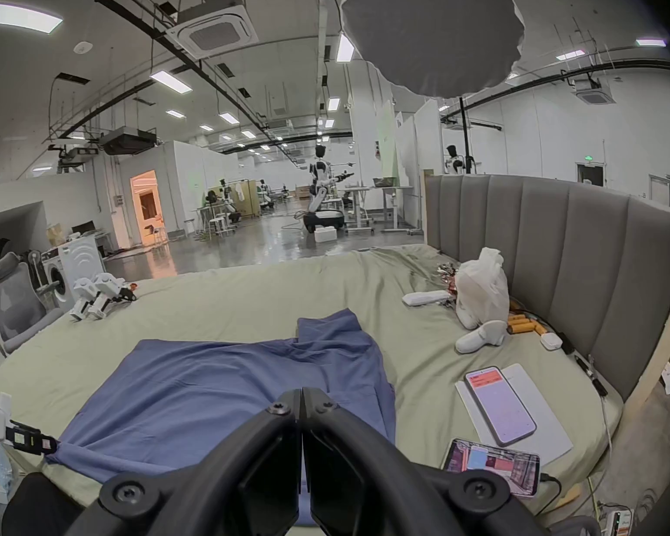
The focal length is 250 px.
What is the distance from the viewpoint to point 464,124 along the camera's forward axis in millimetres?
1226

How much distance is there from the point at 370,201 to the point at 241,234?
289.7cm

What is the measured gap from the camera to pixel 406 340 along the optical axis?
1.704ft

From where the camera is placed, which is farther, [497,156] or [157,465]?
[497,156]

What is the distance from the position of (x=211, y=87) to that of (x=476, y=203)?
781.6 cm

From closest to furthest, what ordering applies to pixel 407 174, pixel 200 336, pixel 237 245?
pixel 200 336 < pixel 407 174 < pixel 237 245

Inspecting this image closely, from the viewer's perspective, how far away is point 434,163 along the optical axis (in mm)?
2643

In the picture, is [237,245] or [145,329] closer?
[145,329]

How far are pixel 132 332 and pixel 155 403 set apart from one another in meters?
0.406

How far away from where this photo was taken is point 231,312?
2.342 ft

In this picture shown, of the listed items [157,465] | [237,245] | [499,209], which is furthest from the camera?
[237,245]

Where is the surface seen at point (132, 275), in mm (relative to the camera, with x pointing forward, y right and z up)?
(3275, -3455, -77)

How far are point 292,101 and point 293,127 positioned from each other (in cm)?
92.4

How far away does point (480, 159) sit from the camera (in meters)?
7.735

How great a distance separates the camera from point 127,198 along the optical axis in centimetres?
564.7

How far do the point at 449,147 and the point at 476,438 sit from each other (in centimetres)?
543.9

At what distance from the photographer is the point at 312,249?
3395 millimetres

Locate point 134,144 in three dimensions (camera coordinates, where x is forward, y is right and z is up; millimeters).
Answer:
(4907, -5560, 3696)

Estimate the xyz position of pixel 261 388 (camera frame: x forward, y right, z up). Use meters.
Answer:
(0.409, -0.133, -0.223)

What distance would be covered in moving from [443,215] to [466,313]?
1.897ft

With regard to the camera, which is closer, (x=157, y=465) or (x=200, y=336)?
(x=157, y=465)

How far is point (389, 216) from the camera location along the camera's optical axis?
4981 millimetres

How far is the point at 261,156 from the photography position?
7.000 metres
